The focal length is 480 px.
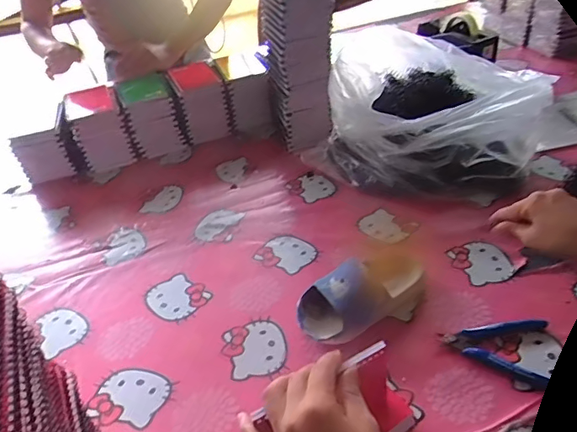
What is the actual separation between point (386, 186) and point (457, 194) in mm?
108

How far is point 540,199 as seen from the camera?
50.5 cm

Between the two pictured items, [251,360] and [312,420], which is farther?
[251,360]

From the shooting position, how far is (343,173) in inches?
32.22

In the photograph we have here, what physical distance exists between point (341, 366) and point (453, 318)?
223 mm

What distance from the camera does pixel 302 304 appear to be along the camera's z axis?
0.593 meters

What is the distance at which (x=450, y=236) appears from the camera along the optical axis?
690 mm

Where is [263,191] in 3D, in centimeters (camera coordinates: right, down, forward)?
(-4.2, -4.2, 82.4)

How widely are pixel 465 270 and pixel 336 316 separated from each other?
18.9 cm

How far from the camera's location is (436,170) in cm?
74.2

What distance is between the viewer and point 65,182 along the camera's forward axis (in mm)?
905

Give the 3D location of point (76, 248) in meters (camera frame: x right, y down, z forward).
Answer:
(-0.328, 0.050, 0.751)

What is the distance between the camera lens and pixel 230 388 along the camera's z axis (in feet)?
1.738

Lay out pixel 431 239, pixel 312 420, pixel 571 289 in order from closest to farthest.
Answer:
1. pixel 312 420
2. pixel 571 289
3. pixel 431 239

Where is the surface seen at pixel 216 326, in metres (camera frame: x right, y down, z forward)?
(-0.090, 0.138, 0.605)

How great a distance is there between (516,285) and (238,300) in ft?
1.153

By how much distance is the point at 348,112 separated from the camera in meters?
0.780

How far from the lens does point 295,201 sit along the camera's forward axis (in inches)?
31.14

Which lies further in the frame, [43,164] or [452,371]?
[43,164]

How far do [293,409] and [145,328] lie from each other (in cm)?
31.1

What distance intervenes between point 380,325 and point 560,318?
205mm

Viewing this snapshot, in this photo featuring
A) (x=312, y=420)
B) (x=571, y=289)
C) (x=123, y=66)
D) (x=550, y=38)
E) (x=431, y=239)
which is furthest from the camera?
(x=123, y=66)

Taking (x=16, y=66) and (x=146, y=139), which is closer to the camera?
(x=146, y=139)
